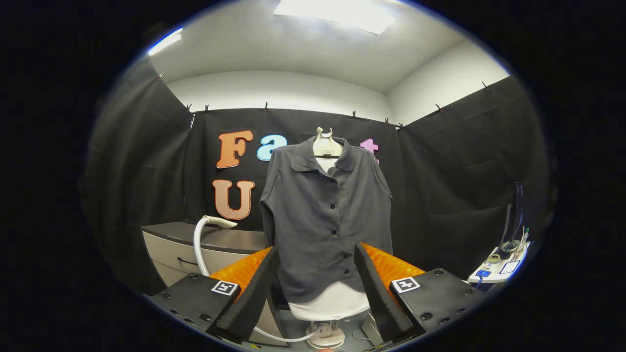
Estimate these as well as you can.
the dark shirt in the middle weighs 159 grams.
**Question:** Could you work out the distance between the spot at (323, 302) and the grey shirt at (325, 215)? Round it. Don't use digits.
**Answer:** Thirty-eight centimetres

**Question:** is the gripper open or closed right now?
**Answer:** the gripper is open.

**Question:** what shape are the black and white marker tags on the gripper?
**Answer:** they're square

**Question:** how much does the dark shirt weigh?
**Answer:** it weighs 159 grams.

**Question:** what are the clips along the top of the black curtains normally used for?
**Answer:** they're used to hold the fabric up.

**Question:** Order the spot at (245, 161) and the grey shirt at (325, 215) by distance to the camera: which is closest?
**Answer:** The grey shirt at (325, 215)

